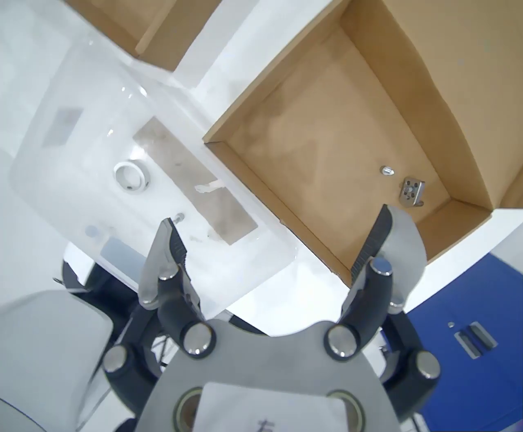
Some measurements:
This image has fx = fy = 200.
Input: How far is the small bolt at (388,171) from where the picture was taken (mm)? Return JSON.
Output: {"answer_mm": 281}
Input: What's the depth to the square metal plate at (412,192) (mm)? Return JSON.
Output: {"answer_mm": 279}
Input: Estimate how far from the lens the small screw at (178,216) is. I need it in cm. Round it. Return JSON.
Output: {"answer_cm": 31}
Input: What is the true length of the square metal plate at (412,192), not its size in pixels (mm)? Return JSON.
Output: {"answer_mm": 42}
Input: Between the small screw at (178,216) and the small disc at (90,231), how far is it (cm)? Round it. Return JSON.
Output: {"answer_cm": 11}
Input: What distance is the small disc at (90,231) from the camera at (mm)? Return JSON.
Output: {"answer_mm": 239}
